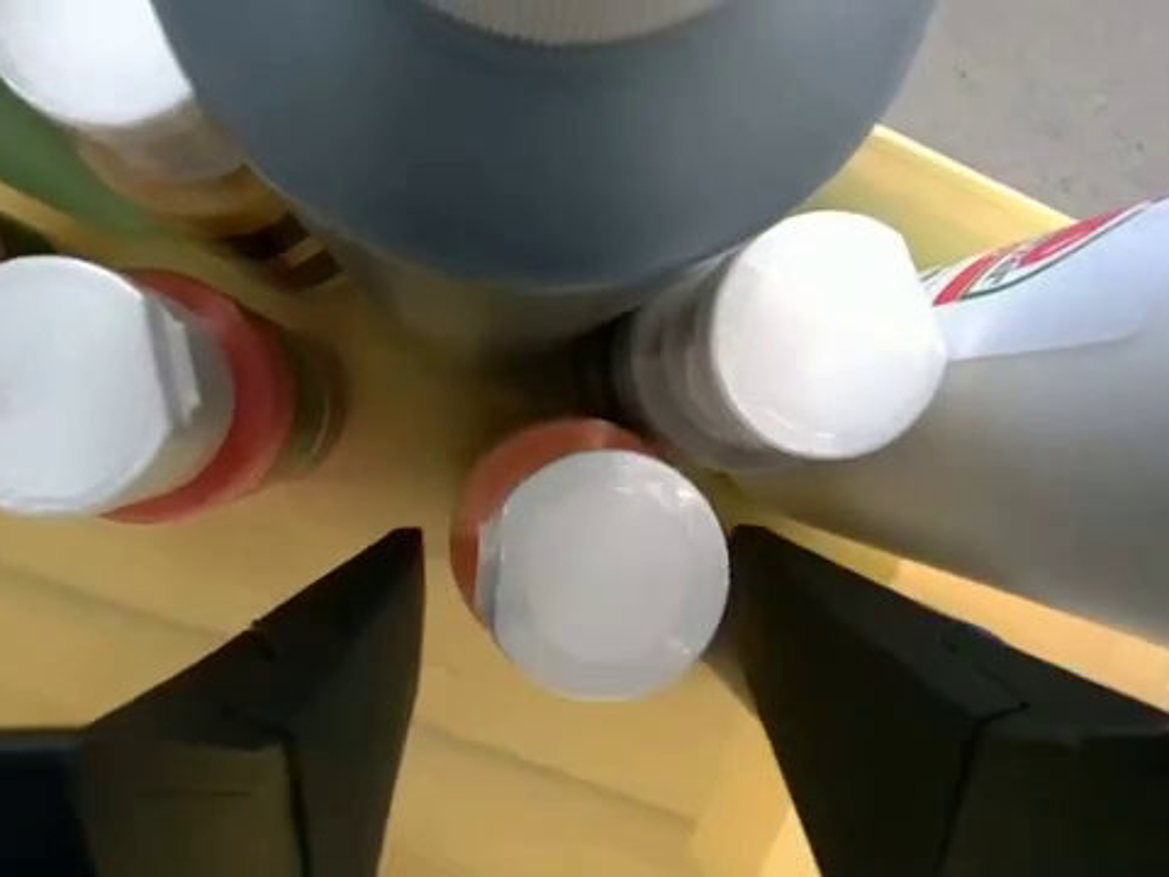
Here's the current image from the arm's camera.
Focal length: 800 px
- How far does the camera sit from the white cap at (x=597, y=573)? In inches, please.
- Around 3 inches.
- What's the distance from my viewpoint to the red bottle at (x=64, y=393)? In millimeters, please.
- Around 78 millimeters.
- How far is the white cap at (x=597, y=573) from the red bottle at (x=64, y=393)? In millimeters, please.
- Around 56 millimeters.
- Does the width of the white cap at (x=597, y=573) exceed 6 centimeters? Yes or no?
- No.
